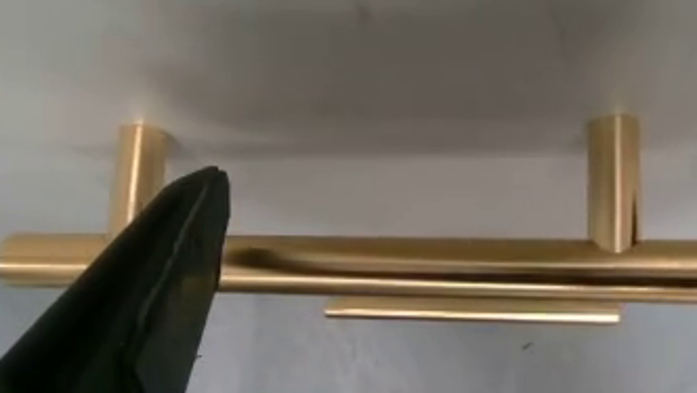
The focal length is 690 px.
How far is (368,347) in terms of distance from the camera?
535mm

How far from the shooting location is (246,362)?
0.56 meters

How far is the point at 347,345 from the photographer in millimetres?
539

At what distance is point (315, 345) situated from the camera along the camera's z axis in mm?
546

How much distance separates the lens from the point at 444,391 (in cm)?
51.2

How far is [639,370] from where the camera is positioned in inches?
18.81
